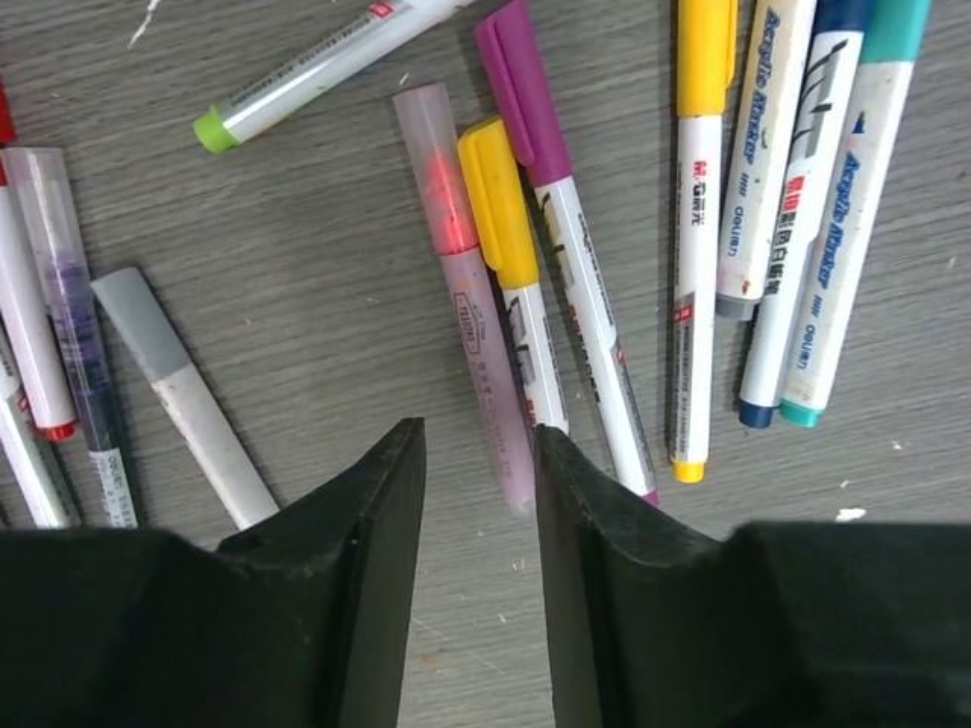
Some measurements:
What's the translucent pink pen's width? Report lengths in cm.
1.1 cm

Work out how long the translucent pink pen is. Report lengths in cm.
11.9 cm

